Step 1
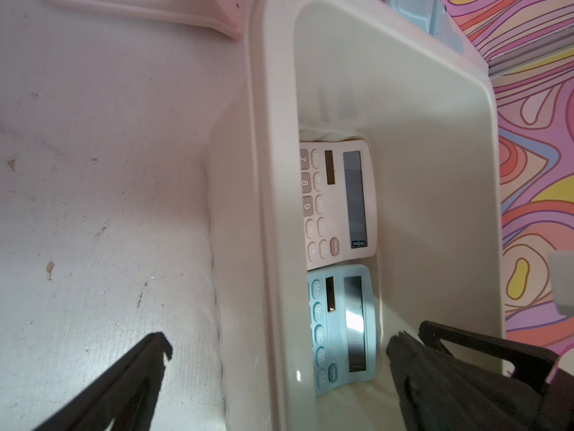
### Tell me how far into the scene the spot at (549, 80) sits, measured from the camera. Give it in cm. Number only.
59.6

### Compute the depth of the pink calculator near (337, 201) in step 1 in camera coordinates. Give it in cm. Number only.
24.6

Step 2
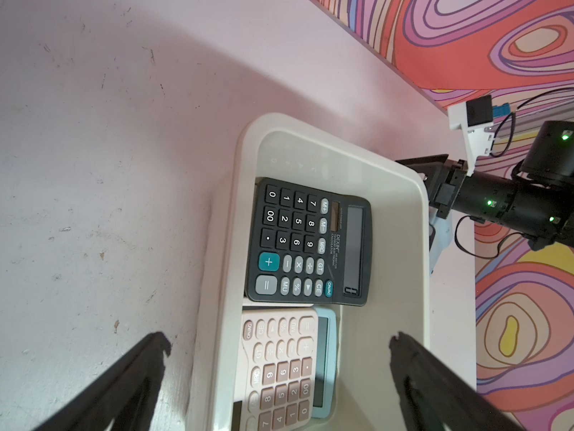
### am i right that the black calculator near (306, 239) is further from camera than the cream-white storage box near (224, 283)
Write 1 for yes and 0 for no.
1

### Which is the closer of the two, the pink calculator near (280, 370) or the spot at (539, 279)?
pink calculator near (280, 370)

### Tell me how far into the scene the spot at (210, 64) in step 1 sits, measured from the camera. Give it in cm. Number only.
20.3

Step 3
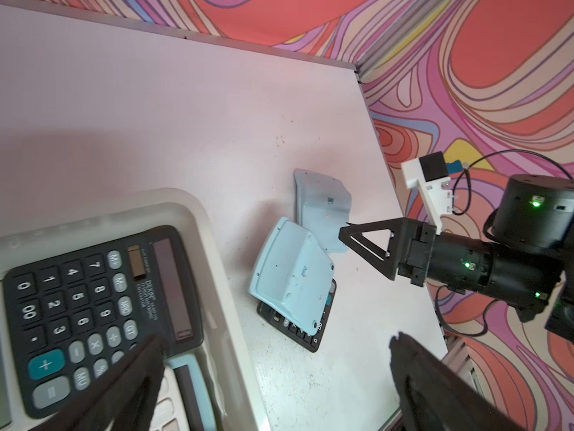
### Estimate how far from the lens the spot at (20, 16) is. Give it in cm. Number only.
28.4

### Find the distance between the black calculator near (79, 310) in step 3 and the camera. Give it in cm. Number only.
21.1

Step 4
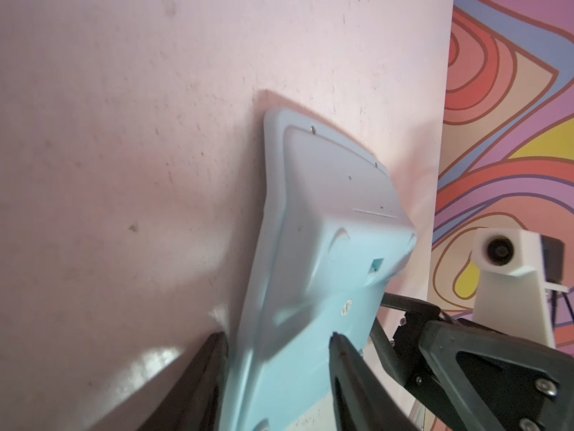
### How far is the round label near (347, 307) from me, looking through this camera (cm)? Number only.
11.9

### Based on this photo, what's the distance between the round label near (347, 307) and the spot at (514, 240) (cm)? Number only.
16.3

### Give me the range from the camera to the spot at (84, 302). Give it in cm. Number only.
6.2

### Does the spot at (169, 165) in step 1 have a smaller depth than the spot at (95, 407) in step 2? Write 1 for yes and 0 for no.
0

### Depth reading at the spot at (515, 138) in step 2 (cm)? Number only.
69.5

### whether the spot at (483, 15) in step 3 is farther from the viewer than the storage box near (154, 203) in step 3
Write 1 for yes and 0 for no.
1

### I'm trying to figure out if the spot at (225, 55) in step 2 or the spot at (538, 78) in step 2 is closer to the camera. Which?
spot at (225, 55) in step 2

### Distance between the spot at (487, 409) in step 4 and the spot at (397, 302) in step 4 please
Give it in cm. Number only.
7.2

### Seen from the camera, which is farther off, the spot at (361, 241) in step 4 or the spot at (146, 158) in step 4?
spot at (361, 241) in step 4

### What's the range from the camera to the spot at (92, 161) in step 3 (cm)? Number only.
29.1

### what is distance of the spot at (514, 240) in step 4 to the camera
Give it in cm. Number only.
19.2

